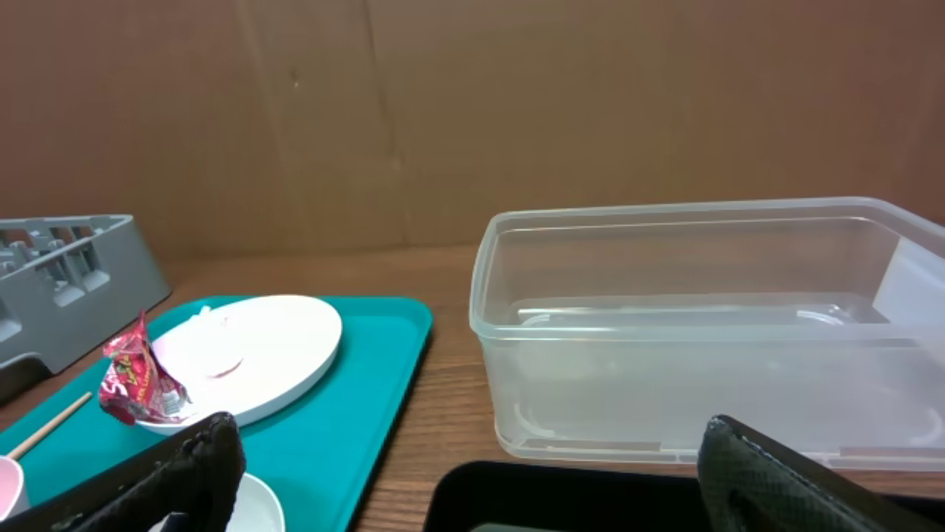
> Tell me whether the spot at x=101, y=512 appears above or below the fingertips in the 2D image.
The spot at x=101, y=512 appears below the fingertips in the 2D image.
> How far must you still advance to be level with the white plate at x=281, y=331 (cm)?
32.6 cm along the approach axis.
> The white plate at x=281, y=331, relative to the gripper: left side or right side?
Left.
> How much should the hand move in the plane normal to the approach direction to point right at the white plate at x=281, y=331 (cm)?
It's 18.6 cm to the left and 18.4 cm down.
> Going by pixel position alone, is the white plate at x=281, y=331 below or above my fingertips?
In the picture, the white plate at x=281, y=331 is above the fingertips.
